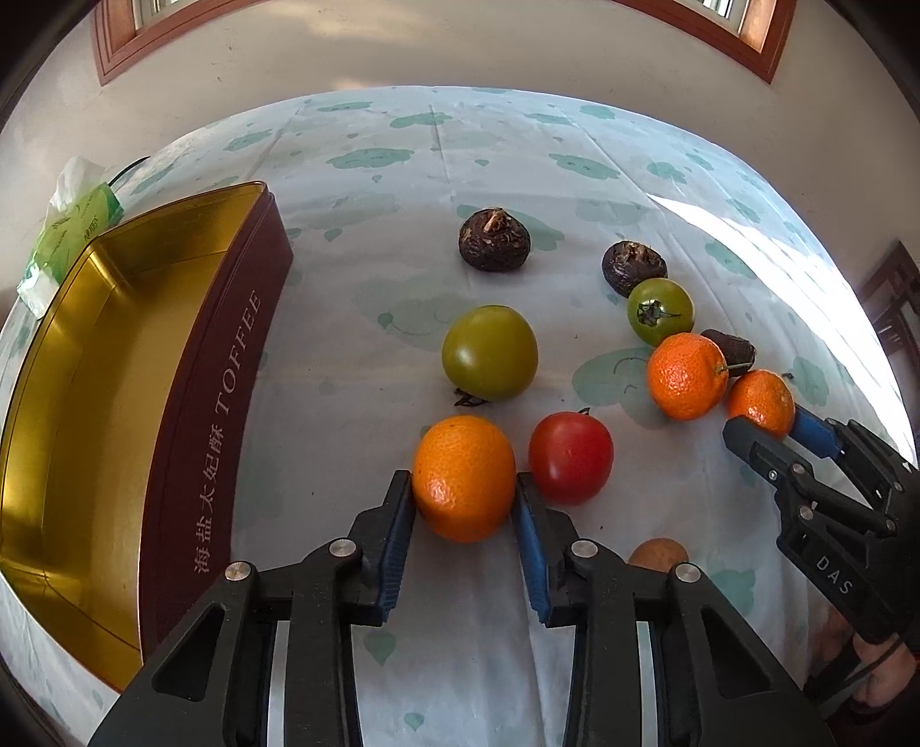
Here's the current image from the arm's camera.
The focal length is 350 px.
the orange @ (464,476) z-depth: 10.0 cm.
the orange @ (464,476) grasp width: 3.2 cm.
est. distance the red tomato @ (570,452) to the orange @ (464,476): 3.6 cm.
